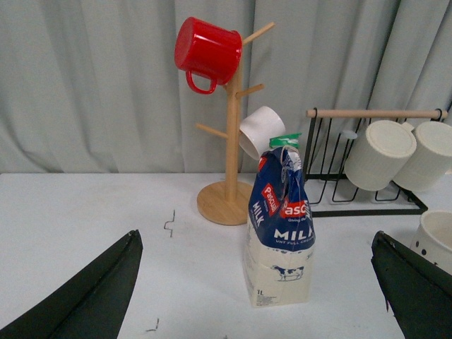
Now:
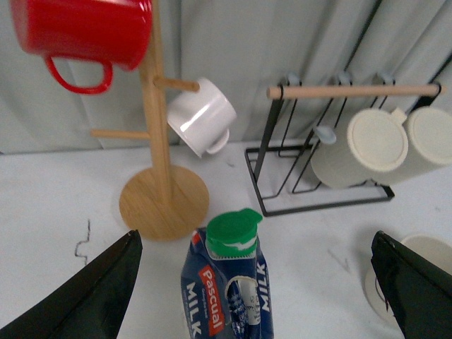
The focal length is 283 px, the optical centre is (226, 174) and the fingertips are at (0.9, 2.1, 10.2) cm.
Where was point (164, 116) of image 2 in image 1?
[239, 122]
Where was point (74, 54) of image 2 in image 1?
[201, 70]
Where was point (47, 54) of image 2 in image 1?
[189, 68]
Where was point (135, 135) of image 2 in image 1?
[219, 134]
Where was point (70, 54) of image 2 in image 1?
[199, 70]
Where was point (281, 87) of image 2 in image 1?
[315, 109]
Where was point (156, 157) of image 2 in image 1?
[229, 153]
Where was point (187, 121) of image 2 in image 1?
[253, 129]
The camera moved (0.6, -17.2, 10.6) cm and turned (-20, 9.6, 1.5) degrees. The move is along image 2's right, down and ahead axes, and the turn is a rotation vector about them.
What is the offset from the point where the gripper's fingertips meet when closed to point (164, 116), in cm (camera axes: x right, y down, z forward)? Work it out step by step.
Same point in image 1: (239, 122)
Lens distortion: small
Corrected for the turn = (239, 122) rotated by (20, -9.6, -1.5) degrees = (186, 7)
Shift in y = 7 - 116 = -109 px
Pixels from centre = 7 - 174 = -167 px
Depth = (focal length * move down - pixels from centre * move ahead) / shift = (283 * (-17.2) - (-167) * 10.6) / (-109) = (-4867.6 - (-1770.2)) / (-109) = -3097.4 / (-109) = 28.4 cm
Right of the camera = (x - centre x) * depth / focal length = (164 - 226) * 28.4 / 283 = -6.2 cm
Down from the camera = (y - centre y) * depth / focal length = (116 - 174) * 28.4 / 283 = -5.8 cm
Offset = (right, down, depth) - fingertips = (-6.2, -5.8, 28.4) - (0.9, 2.1, 10.2) = (-7.1, -7.9, 18.2) cm
Is that point where the fingertips would close? no
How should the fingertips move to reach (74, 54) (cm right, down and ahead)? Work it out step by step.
Same point in image 1: (201, 70)
Lens distortion: small
Corrected for the turn = (201, 70) rotated by (20, -9.6, -1.5) degrees = (135, -70)
Shift in y = -70 - 54 = -124 px
Pixels from centre = -70 - 174 = -244 px
Depth = (focal length * move down - pixels from centre * move ahead) / shift = (283 * (-17.2) - (-244) * 10.6) / (-124) = (-4867.6 - (-2586.4)) / (-124) = -2281.2 / (-124) = 18.4 cm
Right of the camera ~ -10.0 cm
Down from the camera ~ -7.9 cm
Offset = (right, down, depth) - fingertips = (-10.0, -7.9, 18.4) - (0.9, 2.1, 10.2) = (-10.9, -10.0, 8.2) cm
Is that point where the fingertips would close? no
